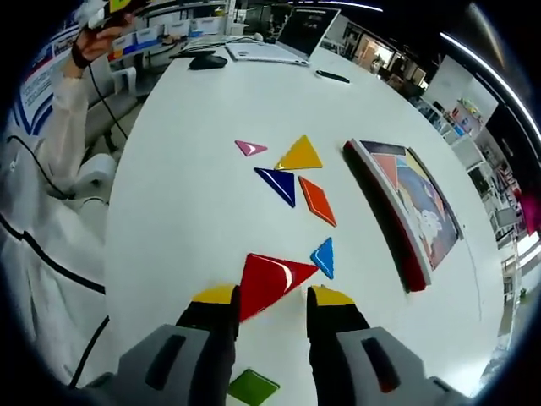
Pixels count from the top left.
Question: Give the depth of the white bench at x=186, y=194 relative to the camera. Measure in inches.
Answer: Depth: 5.9 inches.

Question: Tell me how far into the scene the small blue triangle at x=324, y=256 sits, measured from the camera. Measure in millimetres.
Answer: Somewhere near 143 millimetres.

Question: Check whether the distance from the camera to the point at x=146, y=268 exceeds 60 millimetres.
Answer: Yes.

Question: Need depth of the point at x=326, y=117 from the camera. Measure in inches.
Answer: About 10.4 inches from the camera.

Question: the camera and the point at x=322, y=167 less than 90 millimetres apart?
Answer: No.

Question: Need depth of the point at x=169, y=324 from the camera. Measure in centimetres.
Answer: Approximately 9.4 centimetres.

